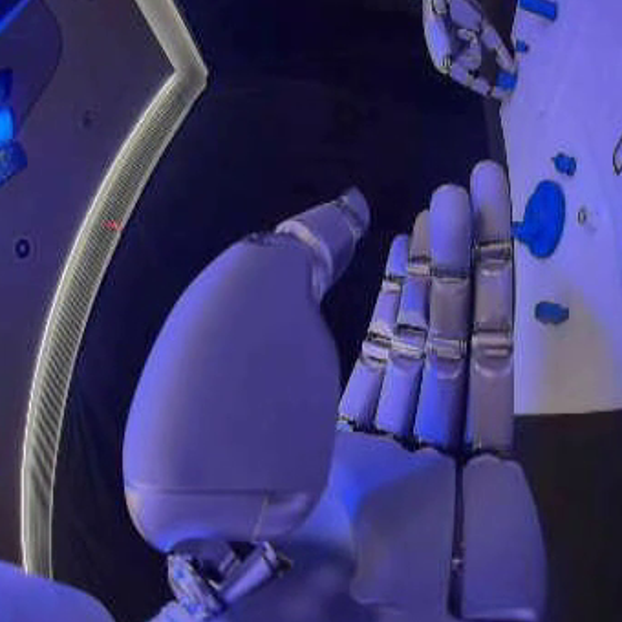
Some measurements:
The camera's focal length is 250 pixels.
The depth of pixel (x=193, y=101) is 1.434 m.
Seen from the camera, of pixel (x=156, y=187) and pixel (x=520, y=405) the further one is pixel (x=156, y=187).
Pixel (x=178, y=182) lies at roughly 1.130 m from the camera.
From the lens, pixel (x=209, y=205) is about 1.009 m away.
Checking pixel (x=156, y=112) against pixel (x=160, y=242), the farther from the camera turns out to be pixel (x=156, y=112).
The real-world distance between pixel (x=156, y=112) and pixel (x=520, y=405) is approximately 1.986 m.
